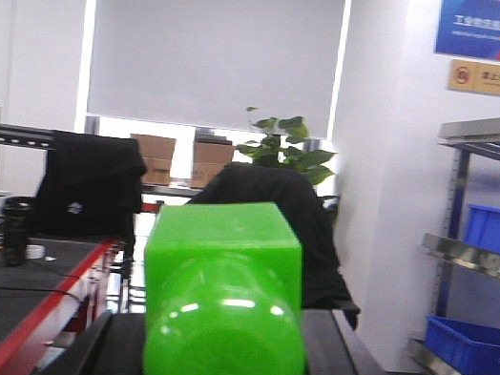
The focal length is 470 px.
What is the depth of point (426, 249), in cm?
220.6
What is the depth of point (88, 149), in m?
1.75
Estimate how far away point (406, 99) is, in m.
2.20
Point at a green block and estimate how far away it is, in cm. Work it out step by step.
Position in the image: (225, 258)
Endpoints: (145, 330), (301, 330)
Apparent span = 301 - 145 = 156 px
True span ≈ 2.9 cm
Depth = focal length × true span / apparent span = 470 × 2.9 / 156 = 8.7 cm
